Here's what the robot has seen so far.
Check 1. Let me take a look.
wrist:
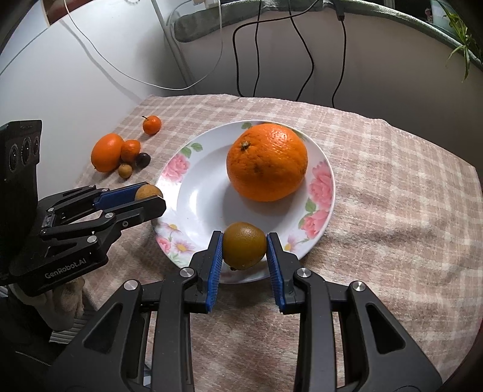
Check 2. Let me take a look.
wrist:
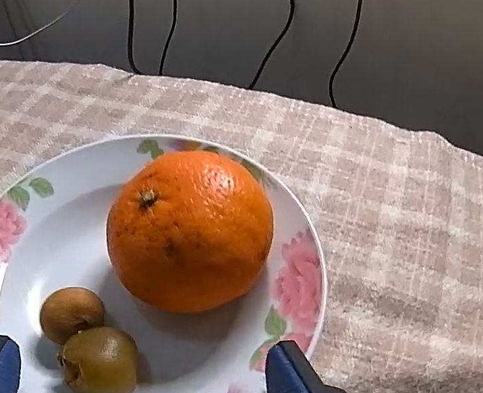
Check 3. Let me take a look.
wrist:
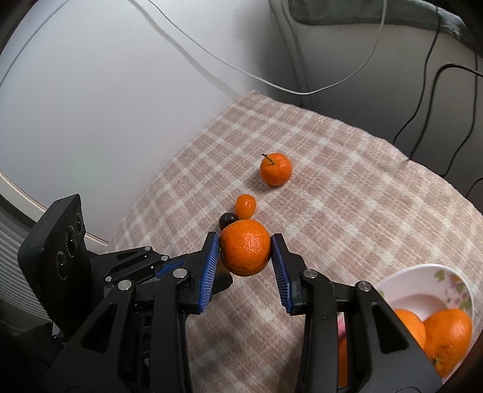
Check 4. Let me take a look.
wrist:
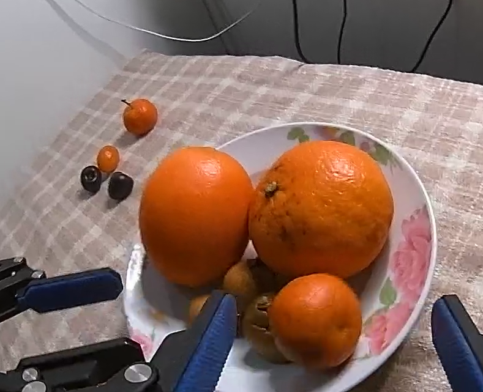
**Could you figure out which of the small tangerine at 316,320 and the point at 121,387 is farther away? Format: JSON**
{"estimate": "small tangerine at 316,320"}

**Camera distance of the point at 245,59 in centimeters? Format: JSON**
{"estimate_cm": 38.9}

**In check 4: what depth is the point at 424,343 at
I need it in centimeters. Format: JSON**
{"estimate_cm": 15.2}

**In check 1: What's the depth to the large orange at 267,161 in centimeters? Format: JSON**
{"estimate_cm": 13.5}

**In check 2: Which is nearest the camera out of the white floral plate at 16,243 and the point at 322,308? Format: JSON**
{"estimate": "point at 322,308"}

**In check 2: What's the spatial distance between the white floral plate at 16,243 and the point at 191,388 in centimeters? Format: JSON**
{"estimate_cm": 11.8}

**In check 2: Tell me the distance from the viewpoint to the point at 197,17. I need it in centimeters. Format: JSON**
{"estimate_cm": 43.7}

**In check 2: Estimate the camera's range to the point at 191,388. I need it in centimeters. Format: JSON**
{"estimate_cm": 15.7}

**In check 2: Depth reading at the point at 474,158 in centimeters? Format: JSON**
{"estimate_cm": 28.3}

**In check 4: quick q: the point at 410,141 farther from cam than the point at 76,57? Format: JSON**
{"estimate": false}

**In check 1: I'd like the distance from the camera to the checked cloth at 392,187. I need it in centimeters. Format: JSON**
{"estimate_cm": 15.7}

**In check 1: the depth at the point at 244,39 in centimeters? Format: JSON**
{"estimate_cm": 32.6}

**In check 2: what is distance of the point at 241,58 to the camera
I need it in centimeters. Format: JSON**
{"estimate_cm": 45.7}

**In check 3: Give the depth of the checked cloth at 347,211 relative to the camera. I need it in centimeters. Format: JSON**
{"estimate_cm": 16.7}

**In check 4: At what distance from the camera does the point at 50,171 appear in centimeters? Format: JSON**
{"estimate_cm": 43.6}

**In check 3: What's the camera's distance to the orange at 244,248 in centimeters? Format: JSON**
{"estimate_cm": 10.6}

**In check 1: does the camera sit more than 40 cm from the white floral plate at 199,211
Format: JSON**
{"estimate": false}

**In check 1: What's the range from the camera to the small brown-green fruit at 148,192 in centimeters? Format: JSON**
{"estimate_cm": 14.5}

